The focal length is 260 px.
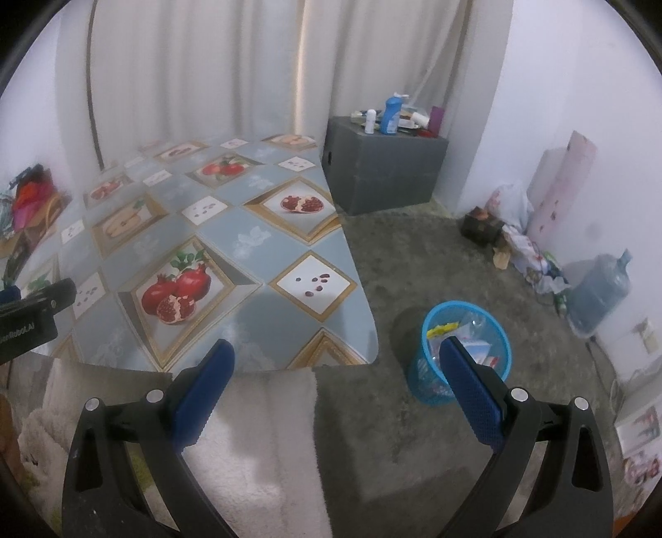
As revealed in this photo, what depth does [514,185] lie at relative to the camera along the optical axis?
109.6 cm

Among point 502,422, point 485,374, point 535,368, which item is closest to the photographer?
point 502,422

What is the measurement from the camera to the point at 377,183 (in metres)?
1.032

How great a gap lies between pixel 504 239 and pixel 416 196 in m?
0.487

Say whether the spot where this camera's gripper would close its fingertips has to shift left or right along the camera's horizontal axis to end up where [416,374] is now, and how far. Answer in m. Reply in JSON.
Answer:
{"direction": "right", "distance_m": 0.183}

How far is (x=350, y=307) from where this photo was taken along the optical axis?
0.210 meters

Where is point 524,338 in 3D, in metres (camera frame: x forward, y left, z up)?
(0.747, -0.683, -0.240)

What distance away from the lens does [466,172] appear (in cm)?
106.8

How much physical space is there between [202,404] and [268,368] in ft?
0.298

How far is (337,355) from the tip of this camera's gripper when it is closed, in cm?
5.1

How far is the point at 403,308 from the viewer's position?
79.6cm

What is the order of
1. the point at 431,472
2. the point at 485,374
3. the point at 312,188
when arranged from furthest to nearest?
the point at 431,472
the point at 312,188
the point at 485,374

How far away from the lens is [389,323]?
2.461 feet

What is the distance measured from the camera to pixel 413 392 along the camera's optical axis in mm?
589

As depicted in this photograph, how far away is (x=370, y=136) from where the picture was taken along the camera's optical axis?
847mm

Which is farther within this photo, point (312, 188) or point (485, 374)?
point (312, 188)

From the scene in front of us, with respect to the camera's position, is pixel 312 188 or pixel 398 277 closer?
pixel 312 188

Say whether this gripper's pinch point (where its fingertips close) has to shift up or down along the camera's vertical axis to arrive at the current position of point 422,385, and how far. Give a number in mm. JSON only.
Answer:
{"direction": "down", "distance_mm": 224}

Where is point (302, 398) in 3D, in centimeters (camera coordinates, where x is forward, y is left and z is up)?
(15.4, 2.4, -8.2)

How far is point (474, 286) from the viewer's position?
2.986ft

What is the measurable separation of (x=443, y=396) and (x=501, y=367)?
156 millimetres

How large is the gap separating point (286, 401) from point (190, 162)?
43.8 cm

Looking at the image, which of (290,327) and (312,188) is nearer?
(290,327)

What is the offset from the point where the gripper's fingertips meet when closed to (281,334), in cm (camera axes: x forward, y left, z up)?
(5.1, 4.3, -0.7)

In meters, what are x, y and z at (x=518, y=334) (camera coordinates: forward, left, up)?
(0.761, -0.663, -0.223)

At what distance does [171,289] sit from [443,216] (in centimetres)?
131.5

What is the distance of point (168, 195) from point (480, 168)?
1.259 metres
